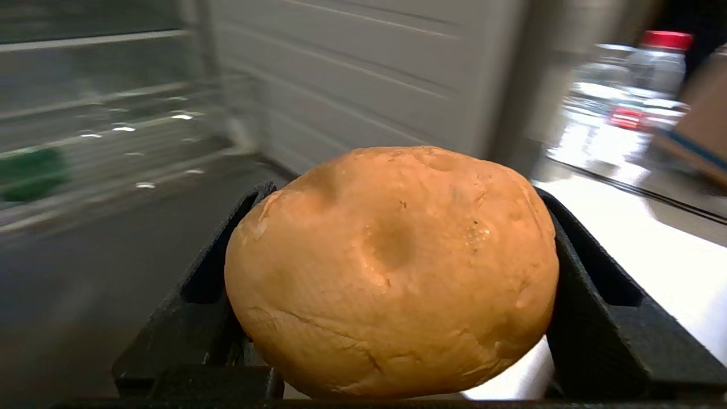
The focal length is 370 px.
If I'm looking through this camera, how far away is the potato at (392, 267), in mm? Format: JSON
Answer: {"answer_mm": 67}
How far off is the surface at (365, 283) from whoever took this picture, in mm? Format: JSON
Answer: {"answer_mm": 64}
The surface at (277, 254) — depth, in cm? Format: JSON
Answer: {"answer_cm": 7.0}
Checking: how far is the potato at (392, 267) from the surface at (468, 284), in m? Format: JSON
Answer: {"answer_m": 0.014}
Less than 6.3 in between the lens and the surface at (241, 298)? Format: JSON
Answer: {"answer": true}
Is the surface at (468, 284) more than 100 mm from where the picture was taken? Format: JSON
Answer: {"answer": false}
